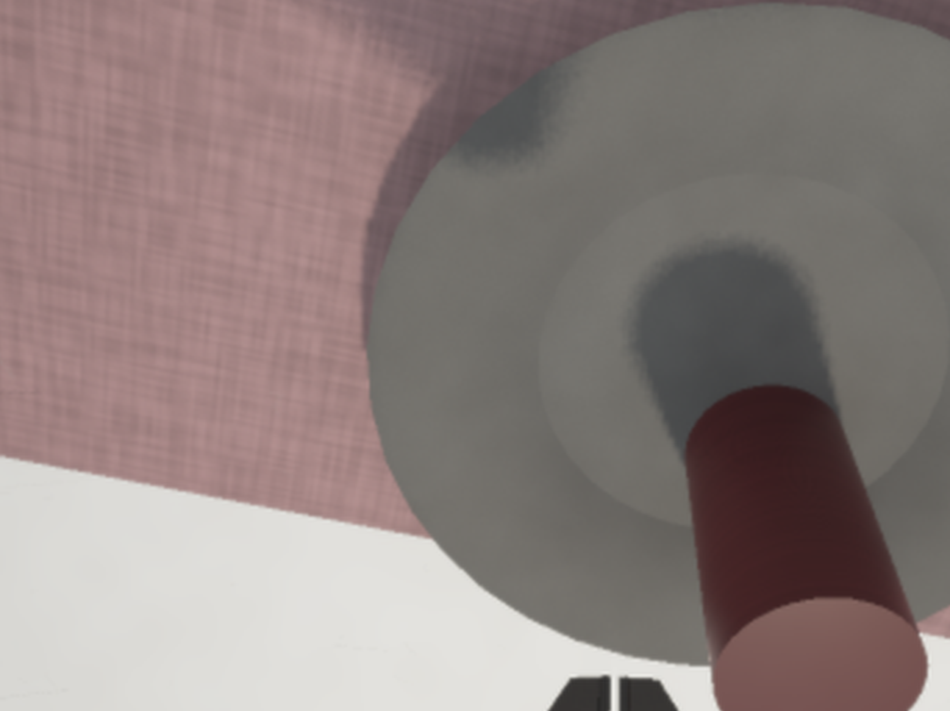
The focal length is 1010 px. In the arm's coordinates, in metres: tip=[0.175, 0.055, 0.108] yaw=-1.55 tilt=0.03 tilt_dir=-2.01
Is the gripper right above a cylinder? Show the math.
Cylinder: at (795, 576)
Spot straight below the gripper: (609, 343)
Error right in the picture ≈ 0.035 m
Error up in the picture ≈ -0.013 m
Picture right, in the arm's axes = (cos(yaw), sin(yaw)) = (cos(-1.55), sin(-1.55)) = (0.021, -1.000)
Picture up, in the arm's axes = (-sin(yaw), cos(yaw)) = (1.000, 0.021)
Move = error right * picture right + error up * picture up = 0.035 * (0.021, -1.000) + (-0.013) * (1.000, 0.021) = (-0.012, -0.035) m
Goal = tip + move = (0.175, 0.055) + (-0.012, -0.035) = (0.163, 0.020) m
Distance to move = sqrt((-0.012)^2 + (-0.035)^2) = 0.037 m
Lined up (within 0.02 m)? 0.037 >= 0.02, so no
